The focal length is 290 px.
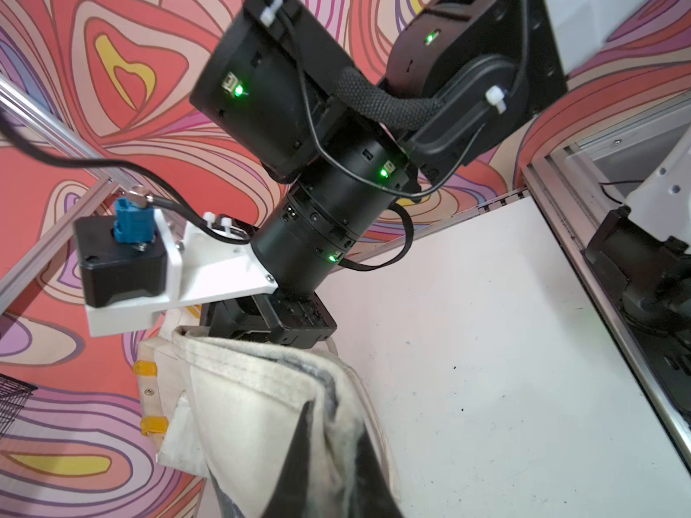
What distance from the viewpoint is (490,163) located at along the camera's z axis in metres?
0.574

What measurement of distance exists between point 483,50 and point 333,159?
3.21 inches

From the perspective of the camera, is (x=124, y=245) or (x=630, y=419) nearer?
(x=124, y=245)

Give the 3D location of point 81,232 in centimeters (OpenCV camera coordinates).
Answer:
(-11.5, -1.1, 11.8)

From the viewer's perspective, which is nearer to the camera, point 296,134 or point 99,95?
point 296,134

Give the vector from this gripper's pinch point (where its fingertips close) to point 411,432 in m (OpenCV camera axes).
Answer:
(0.099, 0.183, 0.330)

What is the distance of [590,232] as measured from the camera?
44.6 cm

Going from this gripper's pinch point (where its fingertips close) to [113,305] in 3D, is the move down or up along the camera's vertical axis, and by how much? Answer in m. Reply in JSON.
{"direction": "up", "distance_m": 0.030}

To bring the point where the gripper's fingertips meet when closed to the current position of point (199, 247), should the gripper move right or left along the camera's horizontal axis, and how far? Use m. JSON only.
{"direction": "left", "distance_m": 0.077}

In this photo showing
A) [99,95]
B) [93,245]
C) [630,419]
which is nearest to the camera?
[93,245]

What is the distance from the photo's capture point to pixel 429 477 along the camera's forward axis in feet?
1.260

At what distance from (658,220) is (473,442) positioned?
29.4cm

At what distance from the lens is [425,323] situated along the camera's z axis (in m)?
0.512

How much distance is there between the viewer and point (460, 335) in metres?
0.466

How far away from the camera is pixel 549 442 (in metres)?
0.345

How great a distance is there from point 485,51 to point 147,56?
0.555 m

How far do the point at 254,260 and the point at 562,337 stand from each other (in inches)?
16.16

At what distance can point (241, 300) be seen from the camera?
0.179 m

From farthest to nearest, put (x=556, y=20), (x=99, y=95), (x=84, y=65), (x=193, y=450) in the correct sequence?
(x=99, y=95) → (x=84, y=65) → (x=193, y=450) → (x=556, y=20)

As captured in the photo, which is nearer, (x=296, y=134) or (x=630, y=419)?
(x=296, y=134)

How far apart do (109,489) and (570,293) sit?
2.606ft

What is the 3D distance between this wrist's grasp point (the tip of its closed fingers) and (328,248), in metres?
0.100

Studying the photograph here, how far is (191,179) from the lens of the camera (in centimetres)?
62.9

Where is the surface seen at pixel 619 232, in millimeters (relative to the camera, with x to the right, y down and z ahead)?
(256, -23, 289)

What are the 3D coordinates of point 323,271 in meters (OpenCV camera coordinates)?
(-0.015, 0.007, 0.188)

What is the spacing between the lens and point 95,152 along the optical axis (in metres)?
0.589

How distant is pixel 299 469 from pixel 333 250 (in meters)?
0.125
